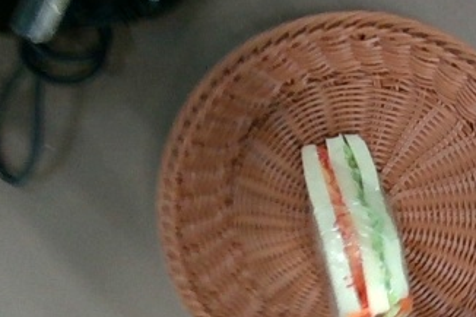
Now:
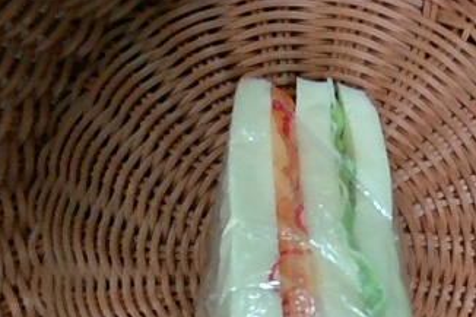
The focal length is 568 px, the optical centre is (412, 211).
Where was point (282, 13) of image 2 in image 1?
[310, 111]
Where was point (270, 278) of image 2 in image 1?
[333, 228]
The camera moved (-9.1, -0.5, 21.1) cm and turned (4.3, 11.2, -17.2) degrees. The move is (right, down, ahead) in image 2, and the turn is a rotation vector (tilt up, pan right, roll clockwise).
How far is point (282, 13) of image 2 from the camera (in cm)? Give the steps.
Match in image 1: (310, 111)
Lens distortion: small
With the camera's turn undone = (310, 111) rotated by (-4.3, -11.2, 17.2) degrees = (223, 106)
Shift in y = 106 − 13 = 93 px
Pixels from centre = 106 − 211 = -105 px
Depth = (focal length × move down − pixels from centre × move ahead) ÷ shift = (568 × (-0.5) − (-105) × 21.1) ÷ 93 = (-284 − (-2215.5)) ÷ 93 = 1931.5 ÷ 93 = 20.8 cm
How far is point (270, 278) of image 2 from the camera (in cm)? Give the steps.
Match in image 1: (333, 228)
Lens distortion: small
With the camera's turn undone = (333, 228) rotated by (-4.3, -11.2, 17.2) degrees = (208, 230)
Shift in x = 208 − 270 = -62 px
Pixels from centre = 208 − 412 = -204 px
Depth = (focal length × move right − pixels from centre × move ahead) ÷ shift = (568 × (-9.1) − (-204) × 21.1) ÷ (-62) = (-5168.8 − (-4304.4)) ÷ (-62) = -864.4 ÷ (-62) = 13.9 cm
